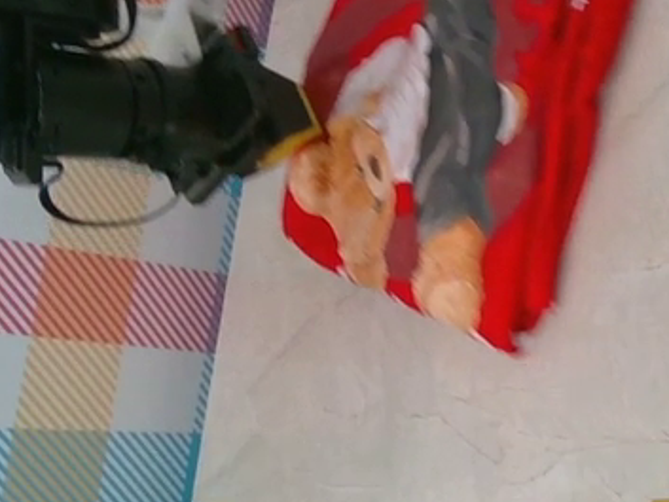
[request] Can you see whether point (80, 468) or point (635, 116) is farther from the camera?
[reply] point (80, 468)
[request] Give me the direct distance from point (271, 247) to point (180, 38). Report lengths in mm.
[reply] 260
[request] What depth would a depth sensor at the camera report for point (72, 205) in mm?
[reply] 761
[request] Checking: how far is point (72, 205) from point (419, 362) in mm?
[reply] 434
[request] Out of point (180, 38) and point (271, 247), which one is the farther away?
[reply] point (271, 247)
[request] How far away from the viewer does point (95, 319) sit in mm?
[reply] 770
[request] the depth at point (419, 362) in mm?
[reply] 478
